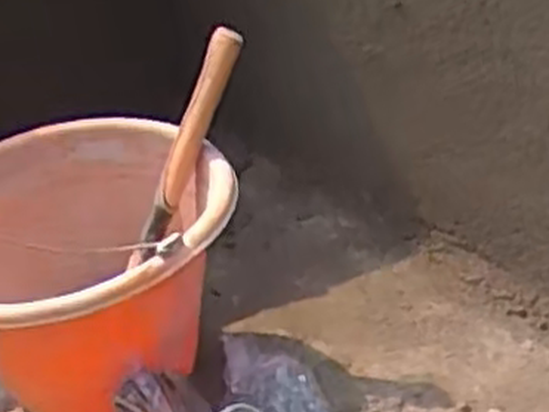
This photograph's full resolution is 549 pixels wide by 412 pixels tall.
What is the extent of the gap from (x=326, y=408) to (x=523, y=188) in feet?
0.791

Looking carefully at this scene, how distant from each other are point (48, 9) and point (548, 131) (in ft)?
1.701

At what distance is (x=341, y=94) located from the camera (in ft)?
2.993

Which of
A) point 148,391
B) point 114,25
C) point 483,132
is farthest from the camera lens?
point 114,25

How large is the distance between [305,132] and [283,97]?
0.135 ft

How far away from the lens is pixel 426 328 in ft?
2.667

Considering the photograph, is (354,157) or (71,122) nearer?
(71,122)

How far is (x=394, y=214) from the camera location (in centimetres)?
91.3

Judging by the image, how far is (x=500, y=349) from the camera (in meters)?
0.792

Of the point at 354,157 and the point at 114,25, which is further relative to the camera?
the point at 114,25

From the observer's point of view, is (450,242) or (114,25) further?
(114,25)

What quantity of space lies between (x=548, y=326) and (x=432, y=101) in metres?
0.212

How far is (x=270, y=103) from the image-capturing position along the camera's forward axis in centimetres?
96.6

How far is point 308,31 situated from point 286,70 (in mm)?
52

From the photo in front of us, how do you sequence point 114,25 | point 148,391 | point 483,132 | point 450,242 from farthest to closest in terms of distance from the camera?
point 114,25 → point 450,242 → point 483,132 → point 148,391

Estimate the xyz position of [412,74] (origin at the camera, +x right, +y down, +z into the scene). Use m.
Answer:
(0.119, -0.113, 0.847)

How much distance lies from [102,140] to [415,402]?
1.104 feet

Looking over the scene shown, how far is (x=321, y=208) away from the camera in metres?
0.950

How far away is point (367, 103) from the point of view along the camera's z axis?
0.903 m

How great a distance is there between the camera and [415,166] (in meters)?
0.886

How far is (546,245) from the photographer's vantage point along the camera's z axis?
0.798m

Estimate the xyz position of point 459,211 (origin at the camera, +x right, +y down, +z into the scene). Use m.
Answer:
(0.164, 0.005, 0.863)

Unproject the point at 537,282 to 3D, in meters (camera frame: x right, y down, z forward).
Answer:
(0.223, 0.065, 0.821)
